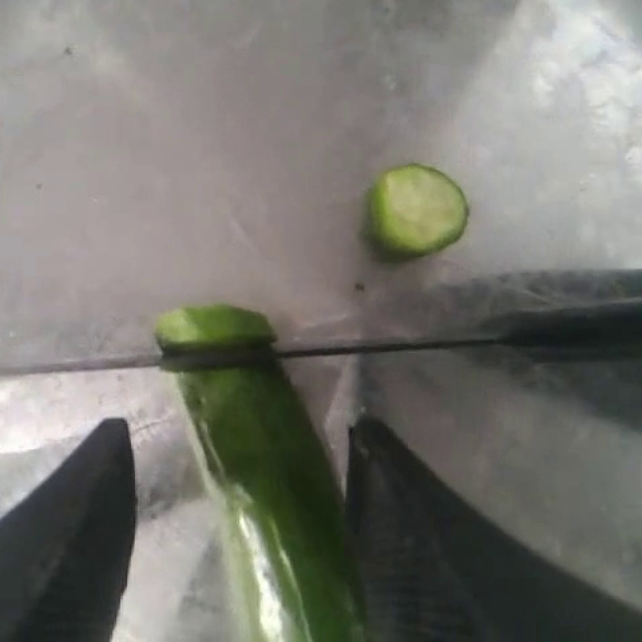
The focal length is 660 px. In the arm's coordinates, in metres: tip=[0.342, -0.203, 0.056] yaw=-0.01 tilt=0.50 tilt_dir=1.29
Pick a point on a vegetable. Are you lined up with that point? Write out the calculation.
Vegetable: at (270, 535)
Where the gripper would land: (243, 466)
Gap right in the image ≈ 0.004 m
Gap up in the image ≈ -0.011 m
Image right, in the arm's axes = (cos(yaw), sin(yaw)) = (cos(-0.01), sin(-0.01)) = (1.000, -0.010)
Image up, in the arm's axes = (-sin(yaw), cos(yaw)) = (0.010, 1.000)
Move = gap right * image right + gap up * image up = 0.004 * (1.000, -0.010) + (-0.011) * (0.010, 1.000) = (0.004, -0.011) m
New position = tip + move = (0.342, -0.203) + (0.004, -0.011) = (0.346, -0.214) m
Distance to move = sqrt(0.004^2 + (-0.011)^2) = 0.012 m
Lined up (within 0.02 m)? 0.012 < 0.02, so yes
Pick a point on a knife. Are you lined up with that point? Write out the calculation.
Knife: at (411, 345)
Where the gripper would land: (243, 466)
Gap right in the image ≈ 0.045 m
Gap up in the image ≈ 0.023 m
Image right, in the arm's axes = (cos(yaw), sin(yaw)) = (cos(-0.01), sin(-0.01)) = (1.000, -0.010)
Image up, in the arm's axes = (-sin(yaw), cos(yaw)) = (0.010, 1.000)
Move = gap right * image right + gap up * image up = 0.045 * (1.000, -0.010) + 0.023 * (0.010, 1.000) = (0.045, 0.023) m
New position = tip + move = (0.342, -0.203) + (0.045, 0.023) = (0.387, -0.180) m
Distance to move = sqrt(0.045^2 + 0.023^2) = 0.051 m
Lined up (within 0.02 m)? 0.051 >= 0.02, so no
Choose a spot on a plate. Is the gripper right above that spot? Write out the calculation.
Plate: at (11, 161)
Where the gripper would land: (243, 466)
Gap right in the image ≈ -0.049 m
Gap up in the image ≈ 0.065 m
Image right, in the arm's axes = (cos(yaw), sin(yaw)) = (cos(-0.01), sin(-0.01)) = (1.000, -0.010)
Image up, in the arm's axes = (-sin(yaw), cos(yaw)) = (0.010, 1.000)
Move = gap right * image right + gap up * image up = -0.049 * (1.000, -0.010) + 0.065 * (0.010, 1.000) = (-0.048, 0.065) m
New position = tip + move = (0.342, -0.203) + (-0.048, 0.065) = (0.294, -0.138) m
Distance to move = sqrt((-0.048)^2 + 0.065^2) = 0.081 m
Lined up (within 0.02 m)? 0.081 >= 0.02, so no
